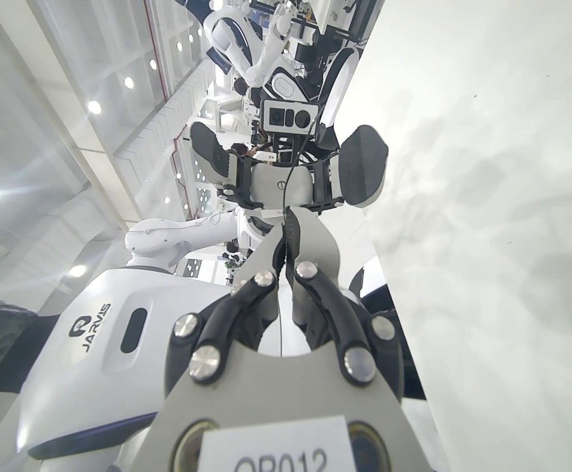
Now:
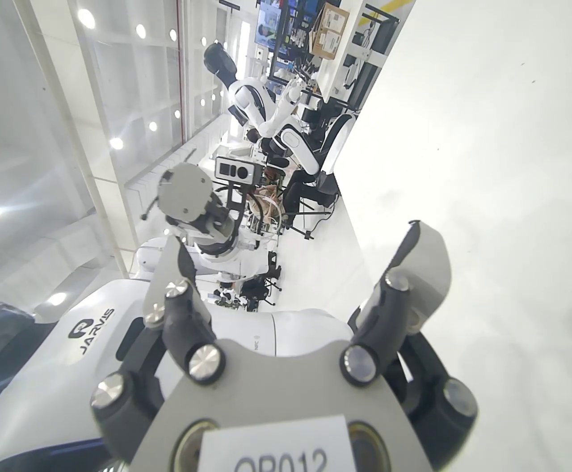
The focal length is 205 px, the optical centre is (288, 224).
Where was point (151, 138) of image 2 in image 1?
[130, 97]
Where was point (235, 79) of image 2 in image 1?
[209, 10]
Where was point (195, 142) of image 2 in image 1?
[180, 98]
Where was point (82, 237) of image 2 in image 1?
[85, 212]
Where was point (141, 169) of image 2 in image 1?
[127, 134]
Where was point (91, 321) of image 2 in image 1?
[89, 318]
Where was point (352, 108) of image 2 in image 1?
[355, 39]
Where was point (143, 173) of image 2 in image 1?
[130, 139]
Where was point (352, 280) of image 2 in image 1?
[355, 237]
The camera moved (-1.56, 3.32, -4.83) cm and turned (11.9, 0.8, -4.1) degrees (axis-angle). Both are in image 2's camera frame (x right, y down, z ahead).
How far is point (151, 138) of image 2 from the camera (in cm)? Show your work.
Match in image 1: (130, 97)
Lens distortion: small
Corrected for the turn = (130, 97) rotated by (-11.9, -0.8, 4.1) degrees = (149, 139)
Shift in x = 149 - 151 = -2 px, too small to triangulate
Estimated depth ≈ 446.5 cm
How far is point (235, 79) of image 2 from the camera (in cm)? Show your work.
Match in image 1: (209, 10)
Lens distortion: small
Corrected for the turn = (209, 10) rotated by (-11.9, -0.8, 4.1) degrees = (231, 79)
Shift in x = 231 - 235 = -4 px, too small to triangulate
Estimated depth ≈ 145.0 cm
